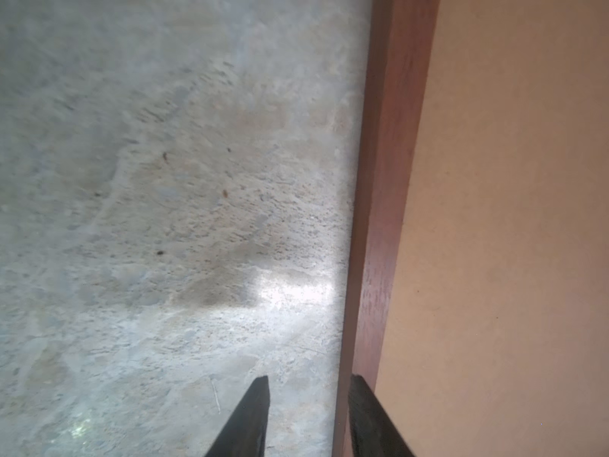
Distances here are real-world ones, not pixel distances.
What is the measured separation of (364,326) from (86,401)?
0.419 ft

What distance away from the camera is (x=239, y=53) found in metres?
0.085

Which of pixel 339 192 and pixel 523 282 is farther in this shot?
pixel 523 282

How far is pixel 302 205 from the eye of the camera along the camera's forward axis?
0.105 m

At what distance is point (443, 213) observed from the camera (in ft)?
0.389

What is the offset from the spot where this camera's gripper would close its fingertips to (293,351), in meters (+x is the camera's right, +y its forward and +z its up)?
(-0.007, 0.037, -0.004)

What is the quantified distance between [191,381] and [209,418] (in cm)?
2.7

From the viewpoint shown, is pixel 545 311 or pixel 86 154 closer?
pixel 86 154

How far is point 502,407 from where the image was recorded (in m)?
0.202

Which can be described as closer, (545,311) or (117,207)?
(117,207)

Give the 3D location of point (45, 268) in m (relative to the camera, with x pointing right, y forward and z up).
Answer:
(-0.091, 0.091, -0.013)

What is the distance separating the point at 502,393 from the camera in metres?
0.194

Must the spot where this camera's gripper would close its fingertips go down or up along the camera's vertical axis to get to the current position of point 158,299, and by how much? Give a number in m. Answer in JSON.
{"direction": "up", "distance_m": 0.028}

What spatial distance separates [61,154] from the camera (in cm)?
8.2

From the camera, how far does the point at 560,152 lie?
12.6 centimetres

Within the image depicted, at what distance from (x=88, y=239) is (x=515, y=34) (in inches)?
6.92

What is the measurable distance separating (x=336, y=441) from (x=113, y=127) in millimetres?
188

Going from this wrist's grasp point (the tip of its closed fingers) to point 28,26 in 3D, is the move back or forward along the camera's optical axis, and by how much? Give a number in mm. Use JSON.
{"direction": "back", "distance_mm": 19}

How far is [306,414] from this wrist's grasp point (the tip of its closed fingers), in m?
0.073

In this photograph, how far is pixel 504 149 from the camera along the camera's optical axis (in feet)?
0.383

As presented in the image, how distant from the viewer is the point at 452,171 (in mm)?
113

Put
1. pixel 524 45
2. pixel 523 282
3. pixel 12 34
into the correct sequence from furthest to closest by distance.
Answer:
pixel 523 282 > pixel 524 45 > pixel 12 34

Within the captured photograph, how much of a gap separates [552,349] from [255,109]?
0.270m

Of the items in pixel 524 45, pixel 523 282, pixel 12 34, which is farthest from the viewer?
pixel 523 282

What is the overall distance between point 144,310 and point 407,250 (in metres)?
0.117

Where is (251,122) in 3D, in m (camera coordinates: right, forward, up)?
(-0.018, 0.092, 0.034)

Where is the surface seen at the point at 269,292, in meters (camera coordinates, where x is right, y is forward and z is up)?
(-0.016, 0.114, -0.027)
